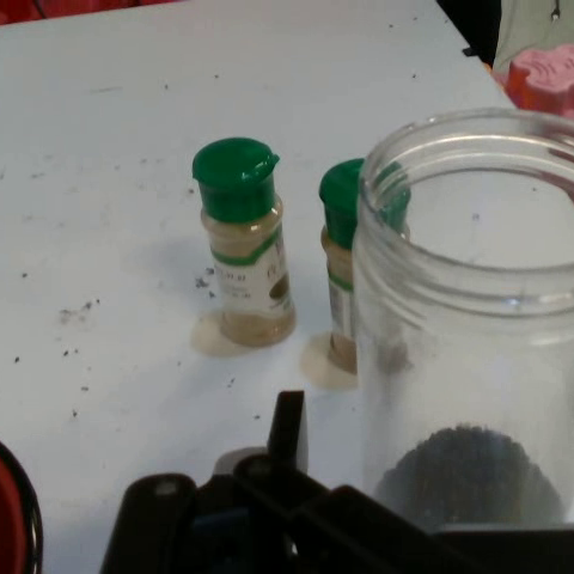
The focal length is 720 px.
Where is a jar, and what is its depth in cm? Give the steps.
Position in the image: (242, 212)
Edge pixels: (210, 246), (283, 238)
Size in the image = √((283 - 210)² + (246 - 238)²) = 73 px
Actual size ≈ 3.4 cm
Depth = focal length · actual size / size in the image = 720 · 3.4 / 73 = 33.5 cm
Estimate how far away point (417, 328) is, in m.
0.15
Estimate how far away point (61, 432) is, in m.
0.34
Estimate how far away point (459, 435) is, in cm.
17.0
